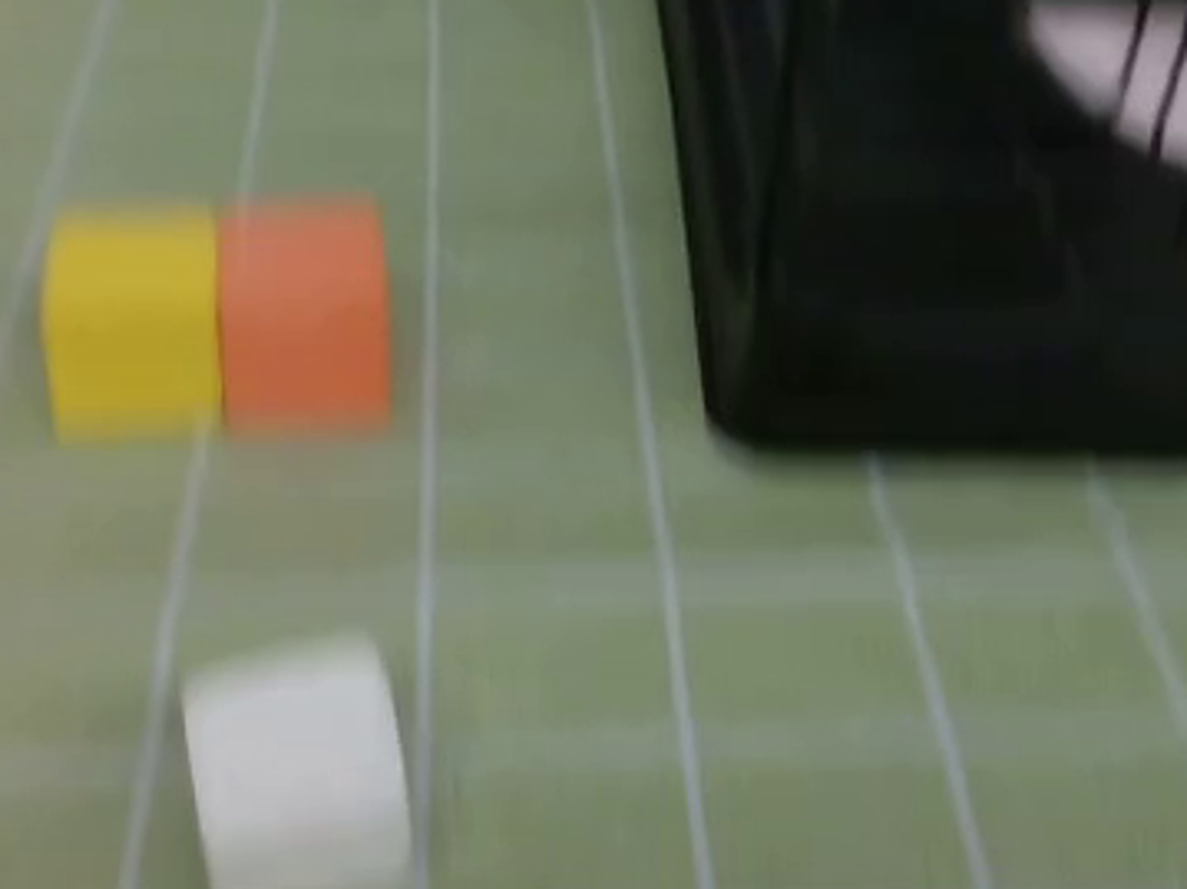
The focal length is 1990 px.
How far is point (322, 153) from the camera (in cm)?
54.6
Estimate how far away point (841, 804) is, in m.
0.360
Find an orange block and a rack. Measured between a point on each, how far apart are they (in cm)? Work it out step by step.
Orange block: pixel (299, 266), depth ≈ 43.7 cm
Rack: pixel (940, 259), depth ≈ 48.4 cm
Difference in the image plane ≈ 14.6 cm
Depth difference = 48.4 - 43.7 = 4.7 cm
Total distance = √(difference in the image plane² + depth difference²) = √(14.6² + 4.7²) = 15.3 cm
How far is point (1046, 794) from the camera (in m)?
0.365
